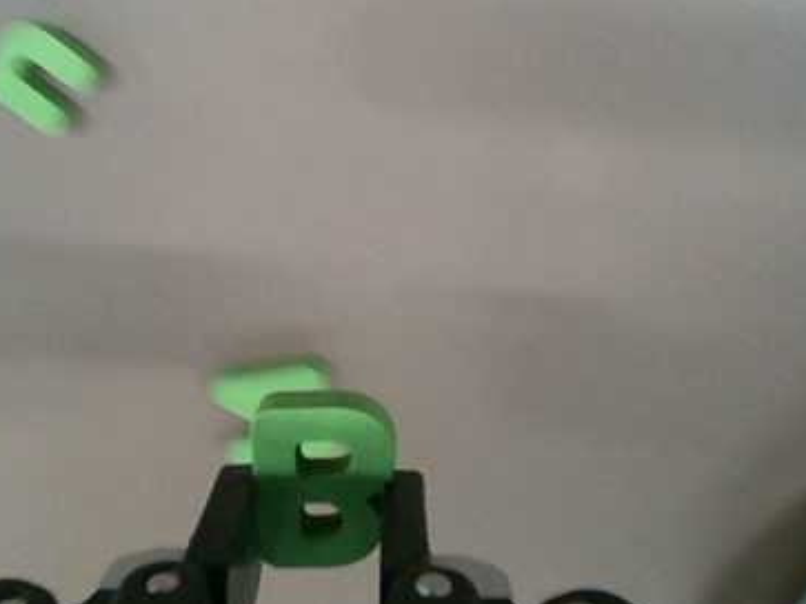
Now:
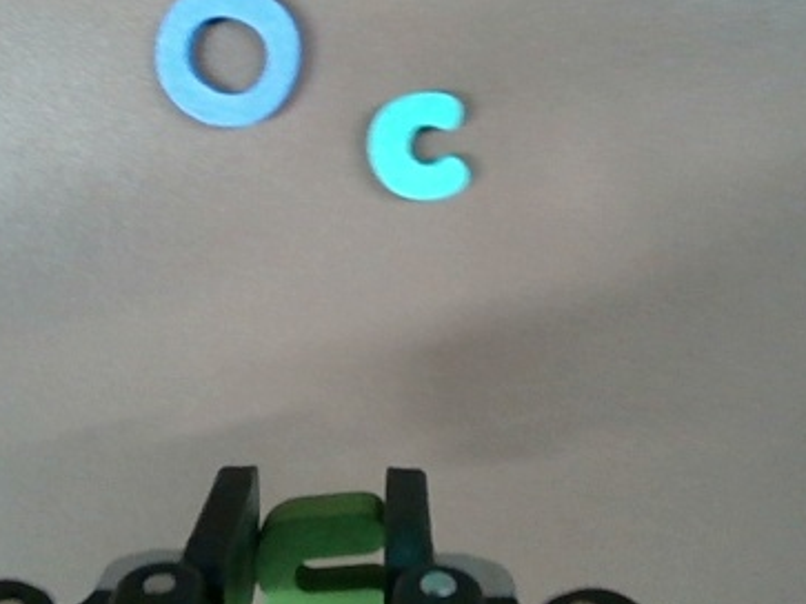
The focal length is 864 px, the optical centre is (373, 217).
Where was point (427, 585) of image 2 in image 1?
on the gripper
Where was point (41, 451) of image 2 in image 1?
out of view
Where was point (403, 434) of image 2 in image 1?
[321, 117]
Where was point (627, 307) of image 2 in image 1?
[559, 71]
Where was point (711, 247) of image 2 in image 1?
[652, 43]
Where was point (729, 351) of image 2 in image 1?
[630, 143]
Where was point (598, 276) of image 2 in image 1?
[545, 33]
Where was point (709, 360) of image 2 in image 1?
[610, 145]
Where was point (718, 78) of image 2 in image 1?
out of view
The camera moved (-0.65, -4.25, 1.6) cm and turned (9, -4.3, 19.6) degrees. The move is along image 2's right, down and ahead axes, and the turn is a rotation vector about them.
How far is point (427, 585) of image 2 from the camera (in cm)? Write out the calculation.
Match in image 1: it moves with the camera, so can't triangulate
Depth by eye ≈ 11.8 cm
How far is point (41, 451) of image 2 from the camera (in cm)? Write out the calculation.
Match in image 1: out of view, so can't triangulate
Depth by eye ≈ 22.1 cm
